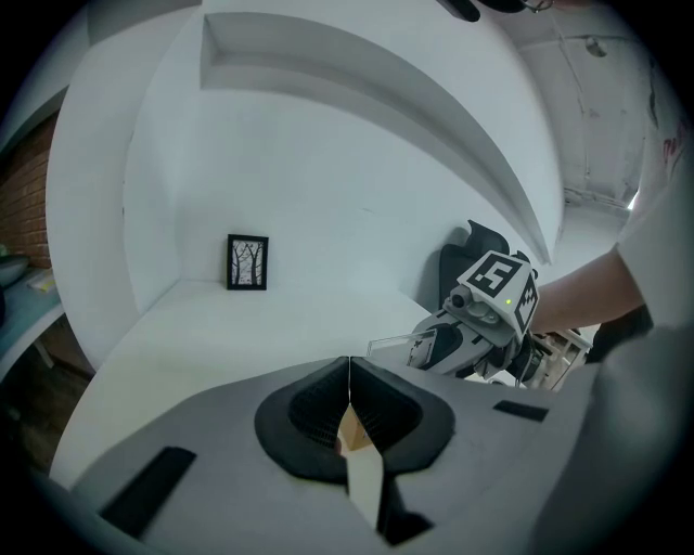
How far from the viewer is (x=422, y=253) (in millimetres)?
671

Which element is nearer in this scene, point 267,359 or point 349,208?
point 267,359

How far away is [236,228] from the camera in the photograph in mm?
392

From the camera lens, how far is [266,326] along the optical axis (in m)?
0.316

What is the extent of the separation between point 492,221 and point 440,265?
63.8 centimetres

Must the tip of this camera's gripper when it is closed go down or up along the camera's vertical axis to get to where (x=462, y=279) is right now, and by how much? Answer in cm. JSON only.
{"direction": "up", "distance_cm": 5.0}

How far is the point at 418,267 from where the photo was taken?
69.0cm

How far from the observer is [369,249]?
1.870 feet

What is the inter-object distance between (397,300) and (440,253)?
0.962ft

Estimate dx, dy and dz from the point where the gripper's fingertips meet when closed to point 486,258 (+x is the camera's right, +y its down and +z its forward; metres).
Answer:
(0.180, -0.078, 0.074)

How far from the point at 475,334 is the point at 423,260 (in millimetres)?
585

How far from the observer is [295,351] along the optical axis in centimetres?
27.7

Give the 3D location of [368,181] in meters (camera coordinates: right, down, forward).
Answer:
(0.064, -0.305, 0.479)

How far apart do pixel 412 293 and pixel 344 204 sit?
0.506 m

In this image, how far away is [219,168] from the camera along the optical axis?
31.7 cm

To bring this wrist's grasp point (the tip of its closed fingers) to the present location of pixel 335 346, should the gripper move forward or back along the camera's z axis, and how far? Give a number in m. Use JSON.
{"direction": "forward", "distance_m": 0.206}

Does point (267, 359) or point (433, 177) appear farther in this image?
point (433, 177)

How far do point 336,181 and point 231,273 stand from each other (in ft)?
1.314

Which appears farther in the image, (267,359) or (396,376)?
(267,359)

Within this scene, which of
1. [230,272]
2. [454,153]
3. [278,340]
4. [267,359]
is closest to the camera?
[267,359]

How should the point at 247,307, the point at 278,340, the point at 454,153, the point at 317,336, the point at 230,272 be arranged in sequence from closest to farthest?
the point at 278,340 < the point at 317,336 < the point at 247,307 < the point at 230,272 < the point at 454,153

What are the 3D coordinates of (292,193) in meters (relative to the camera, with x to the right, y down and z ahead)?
(-0.156, -0.233, 0.416)

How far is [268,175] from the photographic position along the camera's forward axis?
1.226ft

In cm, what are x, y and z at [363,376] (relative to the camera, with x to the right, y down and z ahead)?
(0.9, 5.9, 8.7)

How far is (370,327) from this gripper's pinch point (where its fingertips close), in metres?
0.306

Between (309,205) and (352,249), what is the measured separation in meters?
0.200

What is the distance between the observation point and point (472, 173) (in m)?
0.625
